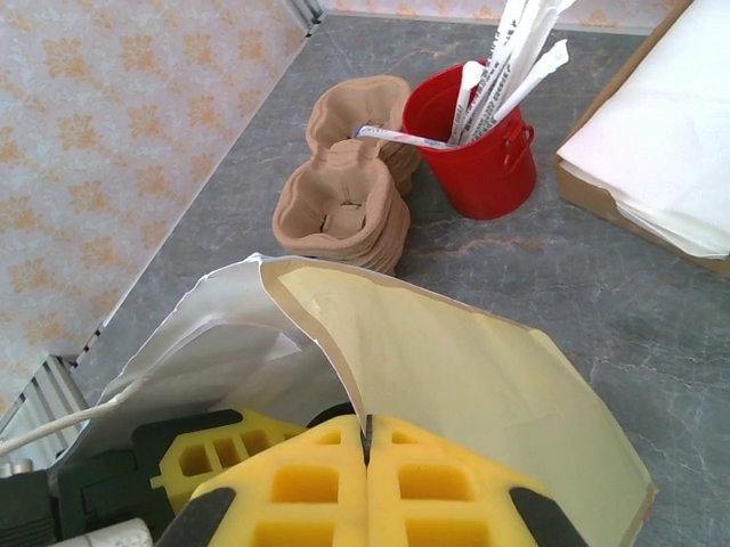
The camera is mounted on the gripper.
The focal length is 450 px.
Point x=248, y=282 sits 119 mm from the camera.
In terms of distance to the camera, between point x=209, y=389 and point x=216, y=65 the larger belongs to point x=216, y=65.
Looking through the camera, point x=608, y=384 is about 338 mm away.
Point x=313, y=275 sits 118 mm from the camera.
